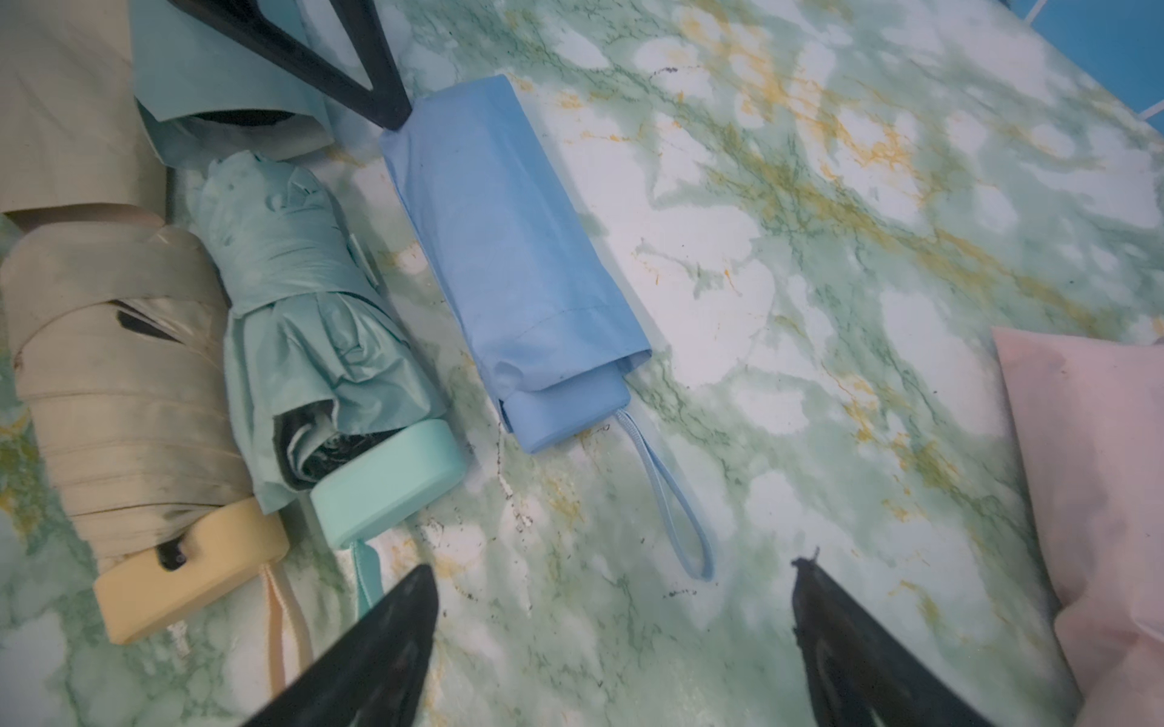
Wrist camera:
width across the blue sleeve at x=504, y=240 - 0.073 metres
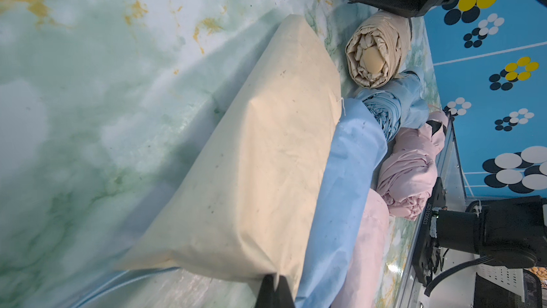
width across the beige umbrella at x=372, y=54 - 0.058 metres
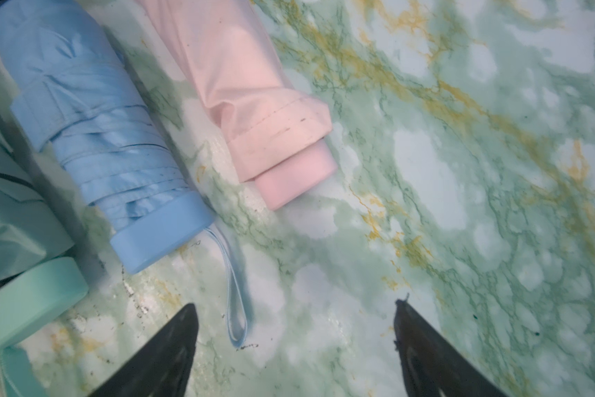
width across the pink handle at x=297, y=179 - 0.023 metres
